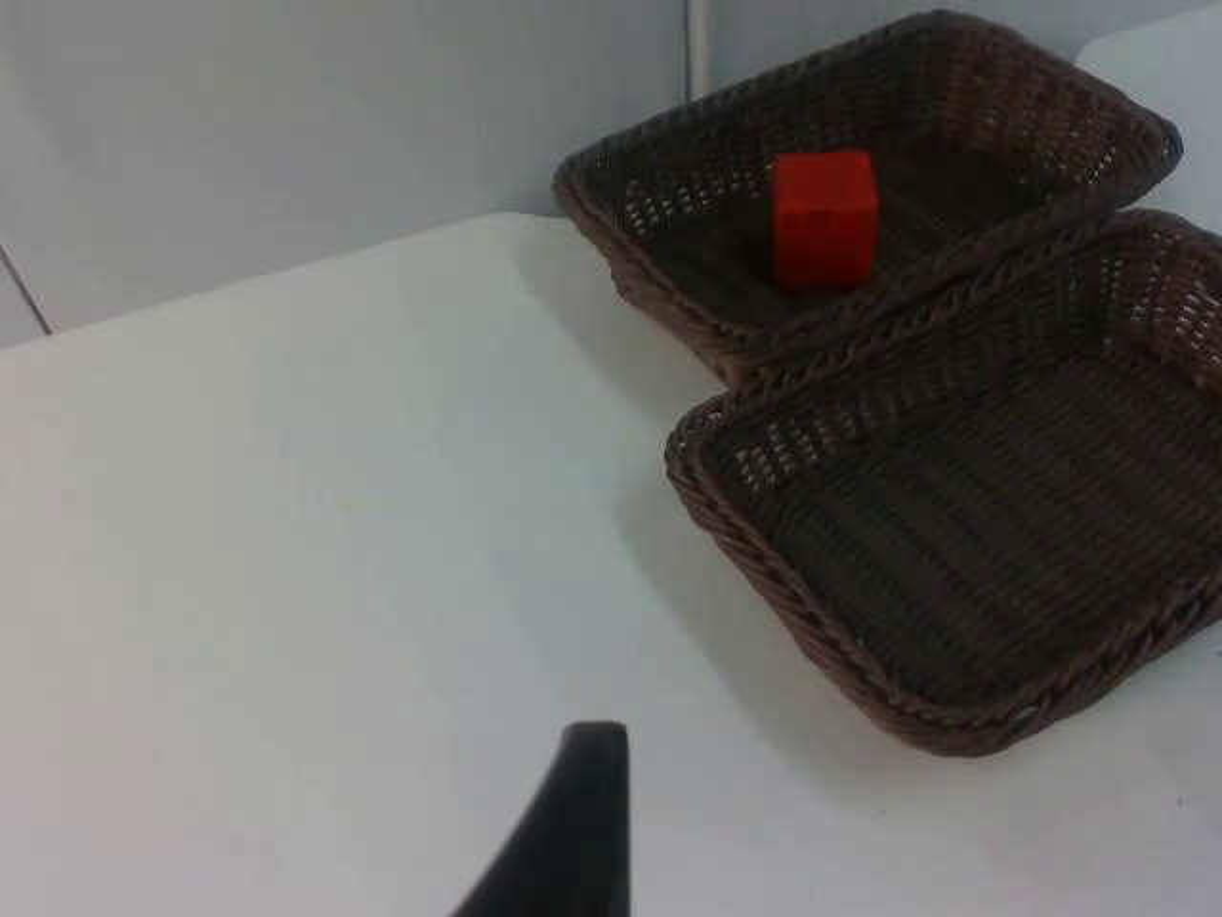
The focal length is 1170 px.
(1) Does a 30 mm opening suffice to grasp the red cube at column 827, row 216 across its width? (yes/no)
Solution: no
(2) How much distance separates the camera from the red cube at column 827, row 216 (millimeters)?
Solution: 586 mm from the camera.
